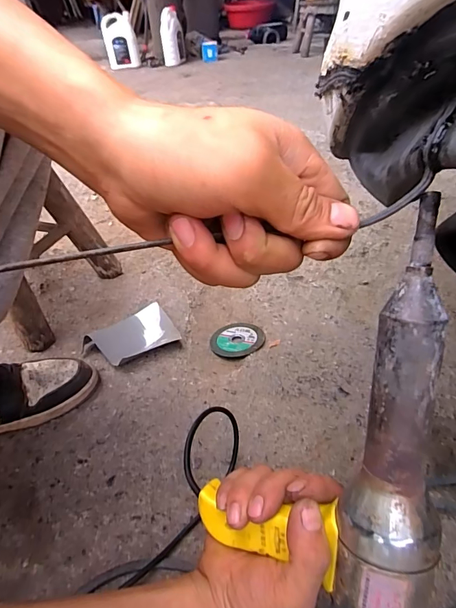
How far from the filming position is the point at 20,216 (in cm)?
36.2

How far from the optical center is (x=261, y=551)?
250 millimetres

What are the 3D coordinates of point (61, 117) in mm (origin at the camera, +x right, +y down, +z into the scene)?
(-72, -79, 174)

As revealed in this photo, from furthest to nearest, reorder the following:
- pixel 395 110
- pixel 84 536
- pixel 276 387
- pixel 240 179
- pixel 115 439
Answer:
pixel 276 387, pixel 115 439, pixel 84 536, pixel 395 110, pixel 240 179

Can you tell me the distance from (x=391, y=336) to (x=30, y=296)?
21.90 inches

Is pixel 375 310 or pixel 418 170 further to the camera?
pixel 375 310

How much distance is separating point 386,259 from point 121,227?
626mm

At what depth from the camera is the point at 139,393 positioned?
53.6cm

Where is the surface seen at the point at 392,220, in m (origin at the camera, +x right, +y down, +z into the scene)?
(0.370, -0.185, 0.899)

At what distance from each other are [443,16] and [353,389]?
1.435 feet

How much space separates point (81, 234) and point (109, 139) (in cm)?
56.7

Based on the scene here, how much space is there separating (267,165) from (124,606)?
0.27 meters

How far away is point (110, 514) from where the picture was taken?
40.7 cm

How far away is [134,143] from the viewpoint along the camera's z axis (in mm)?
163

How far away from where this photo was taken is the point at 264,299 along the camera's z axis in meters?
0.69

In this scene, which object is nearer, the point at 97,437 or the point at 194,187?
the point at 194,187

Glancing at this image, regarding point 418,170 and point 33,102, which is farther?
point 418,170

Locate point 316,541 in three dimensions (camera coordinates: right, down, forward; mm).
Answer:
(51, 137, 215)

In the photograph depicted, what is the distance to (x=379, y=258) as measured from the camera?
78.7 centimetres

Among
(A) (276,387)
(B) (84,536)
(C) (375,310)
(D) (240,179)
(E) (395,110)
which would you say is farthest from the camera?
(C) (375,310)

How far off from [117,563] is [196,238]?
1.162ft

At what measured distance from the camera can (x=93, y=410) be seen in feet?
1.70

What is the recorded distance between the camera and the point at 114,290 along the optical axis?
0.73m
